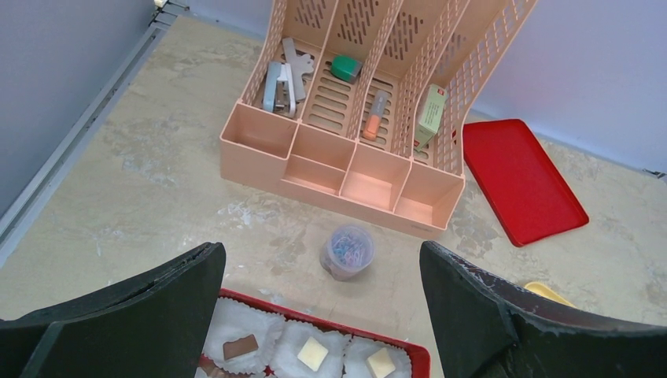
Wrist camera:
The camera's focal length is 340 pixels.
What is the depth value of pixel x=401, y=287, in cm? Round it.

approximately 46 cm

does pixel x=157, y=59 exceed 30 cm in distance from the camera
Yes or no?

yes

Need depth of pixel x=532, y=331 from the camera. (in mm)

approximately 64 mm

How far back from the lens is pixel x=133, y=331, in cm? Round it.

approximately 8 cm

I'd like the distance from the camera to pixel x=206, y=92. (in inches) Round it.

approximately 21 in

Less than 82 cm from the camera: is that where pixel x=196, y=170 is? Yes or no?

yes

